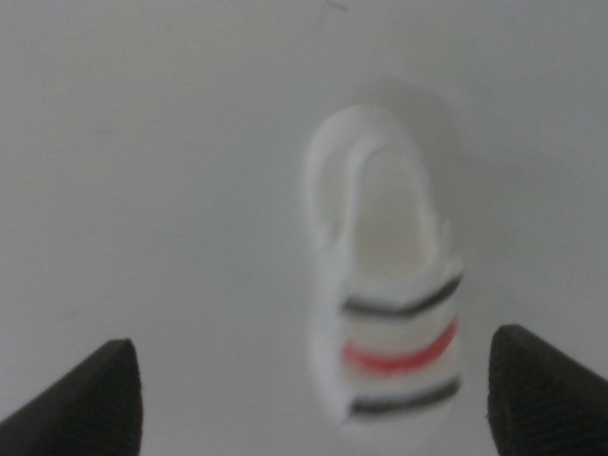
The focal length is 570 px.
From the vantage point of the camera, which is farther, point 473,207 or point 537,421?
point 473,207

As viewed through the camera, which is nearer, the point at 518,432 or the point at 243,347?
the point at 518,432

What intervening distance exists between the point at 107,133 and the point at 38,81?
0.031 m

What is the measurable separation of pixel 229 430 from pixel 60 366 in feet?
0.235

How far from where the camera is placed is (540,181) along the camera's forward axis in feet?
0.786

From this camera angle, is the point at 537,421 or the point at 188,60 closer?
the point at 537,421

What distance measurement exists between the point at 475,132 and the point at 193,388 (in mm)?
155

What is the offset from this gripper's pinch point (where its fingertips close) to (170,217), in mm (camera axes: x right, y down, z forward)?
(-57, -33, 108)

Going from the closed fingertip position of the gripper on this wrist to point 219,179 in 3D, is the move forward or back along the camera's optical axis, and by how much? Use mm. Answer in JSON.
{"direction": "forward", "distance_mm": 108}

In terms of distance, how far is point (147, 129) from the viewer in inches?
8.76

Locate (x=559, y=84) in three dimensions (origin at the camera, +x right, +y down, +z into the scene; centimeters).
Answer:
(10.6, -5.9, 23.8)

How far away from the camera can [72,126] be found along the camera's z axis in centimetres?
22.0

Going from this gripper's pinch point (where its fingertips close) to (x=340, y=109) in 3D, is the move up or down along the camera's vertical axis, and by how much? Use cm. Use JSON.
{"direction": "up", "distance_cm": 7.6}

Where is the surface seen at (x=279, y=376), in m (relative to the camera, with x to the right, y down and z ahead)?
(-0.010, 0.061, 0.235)

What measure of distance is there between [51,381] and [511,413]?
18.4cm

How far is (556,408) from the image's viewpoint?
0.091 meters

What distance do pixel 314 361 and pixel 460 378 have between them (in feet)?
0.206

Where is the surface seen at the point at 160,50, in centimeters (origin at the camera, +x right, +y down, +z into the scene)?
(-5.5, -6.8, 22.1)

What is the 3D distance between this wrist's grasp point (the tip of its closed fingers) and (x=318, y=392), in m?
0.125

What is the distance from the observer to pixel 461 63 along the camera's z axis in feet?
0.763

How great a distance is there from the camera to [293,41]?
22.5 cm

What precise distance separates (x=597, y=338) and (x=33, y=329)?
233 mm

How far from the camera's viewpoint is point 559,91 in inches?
9.36

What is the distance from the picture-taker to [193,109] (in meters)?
0.224

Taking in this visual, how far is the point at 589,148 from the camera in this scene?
24.1 centimetres
